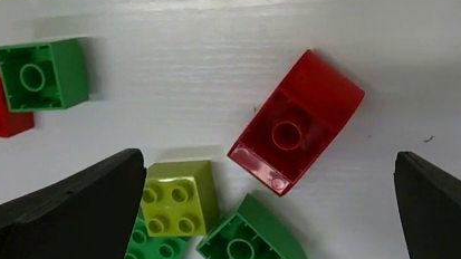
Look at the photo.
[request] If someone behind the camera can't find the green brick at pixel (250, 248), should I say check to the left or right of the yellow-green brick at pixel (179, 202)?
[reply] right
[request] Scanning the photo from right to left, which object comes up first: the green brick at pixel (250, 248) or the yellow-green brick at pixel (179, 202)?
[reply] the green brick
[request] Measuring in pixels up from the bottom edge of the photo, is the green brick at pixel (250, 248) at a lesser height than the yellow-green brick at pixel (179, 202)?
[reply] yes
